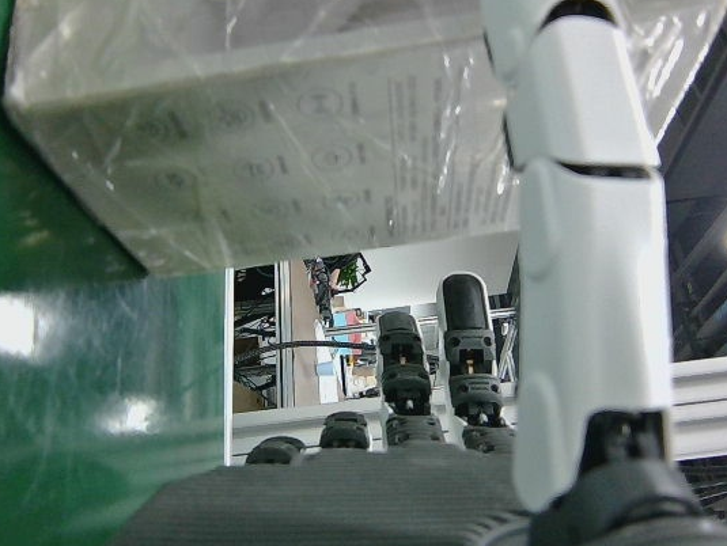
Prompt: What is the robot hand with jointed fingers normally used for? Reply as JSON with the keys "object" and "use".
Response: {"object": "robot hand", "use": "grasping and handling objects"}

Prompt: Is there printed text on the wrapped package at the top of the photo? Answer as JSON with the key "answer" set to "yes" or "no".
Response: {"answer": "yes"}

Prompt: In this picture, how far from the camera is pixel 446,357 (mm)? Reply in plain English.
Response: From the lens, pixel 446,357 is about 211 mm away.

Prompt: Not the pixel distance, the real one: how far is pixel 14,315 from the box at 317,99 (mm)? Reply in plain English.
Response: The distance of pixel 14,315 from the box at 317,99 is about 78 mm.

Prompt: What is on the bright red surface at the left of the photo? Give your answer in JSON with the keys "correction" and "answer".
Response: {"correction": "The surface at the left is green, not red.", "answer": "Bright reflections of light can be seen on it."}

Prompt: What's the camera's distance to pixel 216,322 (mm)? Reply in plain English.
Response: Seen from the camera, pixel 216,322 lies at a depth of 321 mm.

